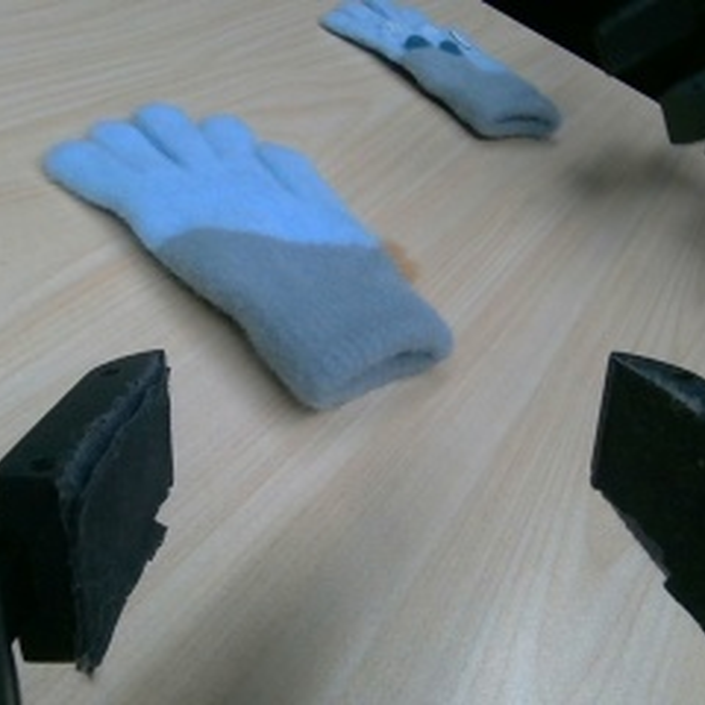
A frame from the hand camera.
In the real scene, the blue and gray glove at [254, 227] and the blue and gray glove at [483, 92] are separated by 6.6 inches, point to point.
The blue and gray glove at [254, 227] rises 0.7 inches from the table.
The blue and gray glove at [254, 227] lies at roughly 7.6 inches from the camera.
